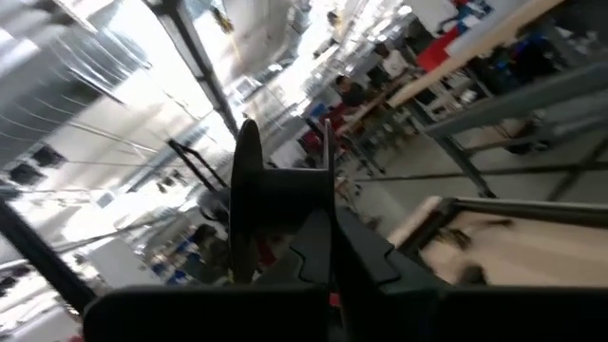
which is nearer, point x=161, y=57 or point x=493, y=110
point x=493, y=110

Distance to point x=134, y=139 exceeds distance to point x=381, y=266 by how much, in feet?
13.3 ft

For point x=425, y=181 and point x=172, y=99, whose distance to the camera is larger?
point x=172, y=99

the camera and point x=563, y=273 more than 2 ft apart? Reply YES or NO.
NO

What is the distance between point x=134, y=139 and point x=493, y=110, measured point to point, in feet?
13.6 ft

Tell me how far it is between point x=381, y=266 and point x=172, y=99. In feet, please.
14.3 ft

